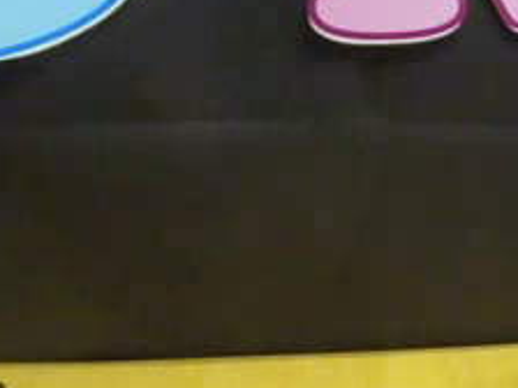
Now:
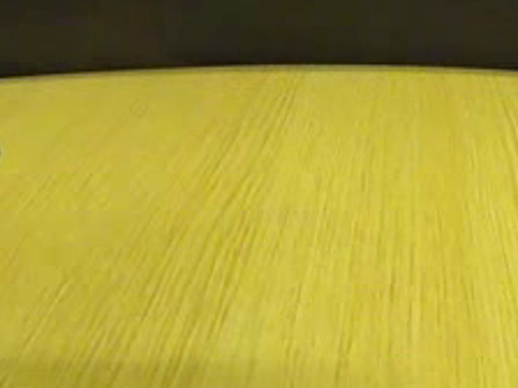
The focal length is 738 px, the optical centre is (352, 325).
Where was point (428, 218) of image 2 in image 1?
out of view
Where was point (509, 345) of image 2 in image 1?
out of view
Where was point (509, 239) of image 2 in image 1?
out of view
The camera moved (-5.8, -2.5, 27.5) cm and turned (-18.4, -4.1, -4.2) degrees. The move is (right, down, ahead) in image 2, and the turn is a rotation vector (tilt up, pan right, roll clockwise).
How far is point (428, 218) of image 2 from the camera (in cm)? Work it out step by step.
Same point in image 1: out of view, so can't triangulate
Depth ≈ 27.4 cm
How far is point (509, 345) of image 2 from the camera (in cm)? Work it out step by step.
Same point in image 1: out of view, so can't triangulate
Depth ≈ 21.8 cm
